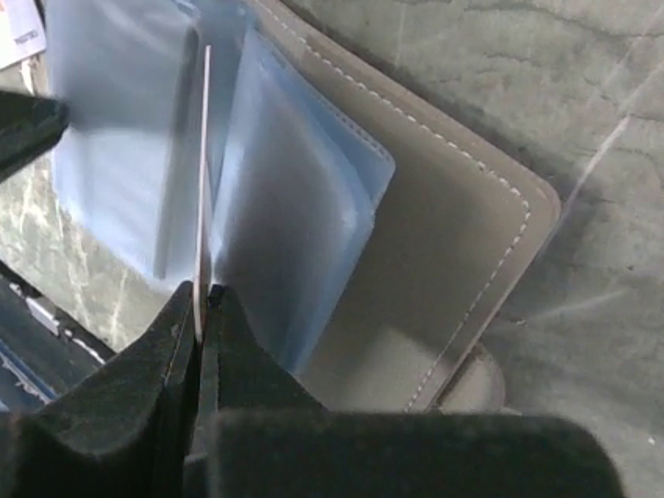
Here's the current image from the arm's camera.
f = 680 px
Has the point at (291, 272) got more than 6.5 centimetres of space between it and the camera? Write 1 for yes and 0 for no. 1
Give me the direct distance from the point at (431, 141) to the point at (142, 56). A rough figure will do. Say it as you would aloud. Eight centimetres
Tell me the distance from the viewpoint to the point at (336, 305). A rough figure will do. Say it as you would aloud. Seventeen centimetres
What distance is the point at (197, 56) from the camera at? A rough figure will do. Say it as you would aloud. Fifteen centimetres
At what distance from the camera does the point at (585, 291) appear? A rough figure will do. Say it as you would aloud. Thirteen centimetres
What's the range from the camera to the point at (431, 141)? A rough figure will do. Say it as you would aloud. Fourteen centimetres
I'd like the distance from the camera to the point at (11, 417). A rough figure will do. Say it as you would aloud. Three centimetres
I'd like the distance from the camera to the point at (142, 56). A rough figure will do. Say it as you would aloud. Sixteen centimetres
